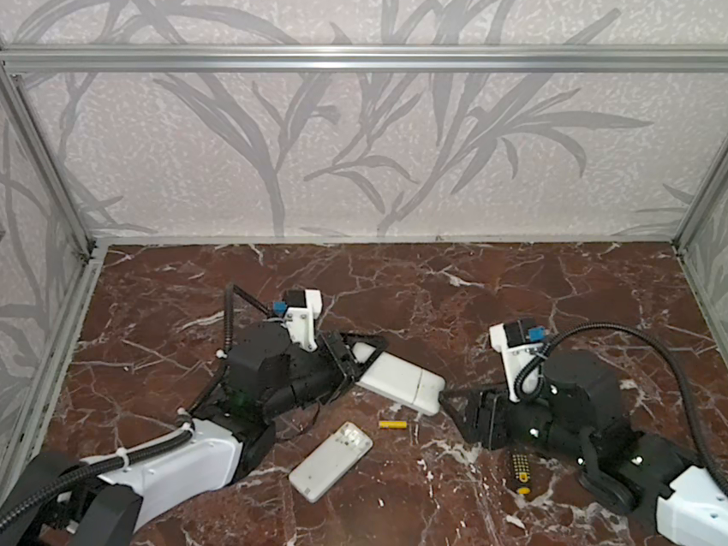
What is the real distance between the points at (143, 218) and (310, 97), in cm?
43.8
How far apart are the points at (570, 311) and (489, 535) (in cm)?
45.3
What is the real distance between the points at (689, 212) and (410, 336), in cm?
61.6
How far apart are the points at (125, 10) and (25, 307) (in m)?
0.530
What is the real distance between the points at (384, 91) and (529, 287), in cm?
44.7
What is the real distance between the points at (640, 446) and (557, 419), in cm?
8.0
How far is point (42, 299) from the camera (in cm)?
115.5
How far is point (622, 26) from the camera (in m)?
0.962
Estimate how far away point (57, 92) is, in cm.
103.1
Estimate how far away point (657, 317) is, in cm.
113.1
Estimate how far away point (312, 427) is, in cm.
78.3
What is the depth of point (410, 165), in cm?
116.7
